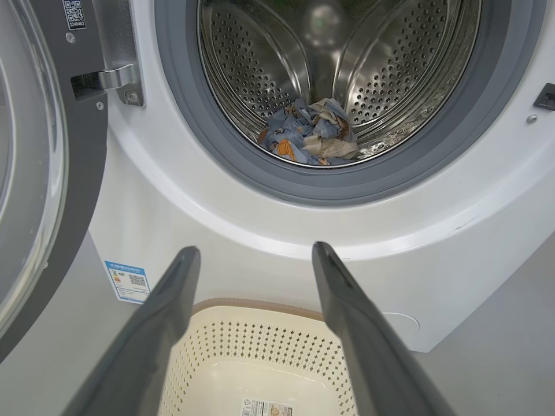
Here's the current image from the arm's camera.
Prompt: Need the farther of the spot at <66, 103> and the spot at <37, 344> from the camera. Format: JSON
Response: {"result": "spot at <37, 344>"}

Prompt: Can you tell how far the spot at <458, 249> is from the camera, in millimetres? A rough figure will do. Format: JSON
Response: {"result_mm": 336}

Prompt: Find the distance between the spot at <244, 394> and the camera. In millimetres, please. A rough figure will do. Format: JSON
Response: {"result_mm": 416}

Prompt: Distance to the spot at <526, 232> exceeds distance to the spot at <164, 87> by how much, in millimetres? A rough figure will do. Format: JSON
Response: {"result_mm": 57}

